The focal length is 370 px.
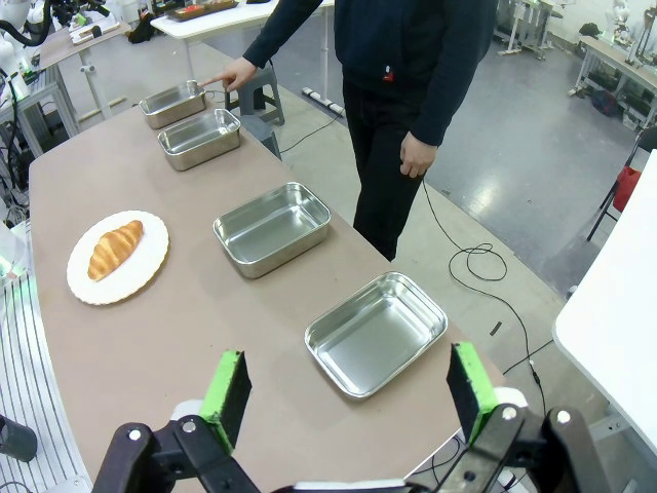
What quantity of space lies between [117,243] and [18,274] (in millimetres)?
504

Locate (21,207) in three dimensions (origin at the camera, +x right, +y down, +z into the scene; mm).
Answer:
(-2088, -311, 1878)

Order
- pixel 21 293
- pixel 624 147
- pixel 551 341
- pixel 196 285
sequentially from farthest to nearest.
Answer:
pixel 624 147 > pixel 551 341 > pixel 21 293 > pixel 196 285

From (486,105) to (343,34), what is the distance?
8.027ft

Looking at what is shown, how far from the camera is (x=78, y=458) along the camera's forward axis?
0.518 m

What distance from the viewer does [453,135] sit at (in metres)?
2.431

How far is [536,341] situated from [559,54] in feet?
15.139

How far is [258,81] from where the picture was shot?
7.085ft

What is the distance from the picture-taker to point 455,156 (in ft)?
7.468

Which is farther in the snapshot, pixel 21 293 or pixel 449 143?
pixel 449 143

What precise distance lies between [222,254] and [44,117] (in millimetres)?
2695

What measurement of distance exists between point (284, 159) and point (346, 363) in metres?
1.919

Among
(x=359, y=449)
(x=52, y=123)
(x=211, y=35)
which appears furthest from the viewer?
(x=52, y=123)

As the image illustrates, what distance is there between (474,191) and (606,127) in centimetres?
205.8

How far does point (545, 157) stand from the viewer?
229.7 centimetres

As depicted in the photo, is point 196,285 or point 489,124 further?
point 489,124

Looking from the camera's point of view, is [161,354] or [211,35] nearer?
[161,354]

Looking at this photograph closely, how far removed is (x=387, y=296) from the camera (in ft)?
1.898

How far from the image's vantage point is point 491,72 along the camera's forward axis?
10.541 feet

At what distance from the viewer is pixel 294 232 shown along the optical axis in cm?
67.1

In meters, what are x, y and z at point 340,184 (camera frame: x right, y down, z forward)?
(0.064, -0.400, 2.111)

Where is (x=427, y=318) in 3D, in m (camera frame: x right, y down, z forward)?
(0.149, 0.098, 0.543)

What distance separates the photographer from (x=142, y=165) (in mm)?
810
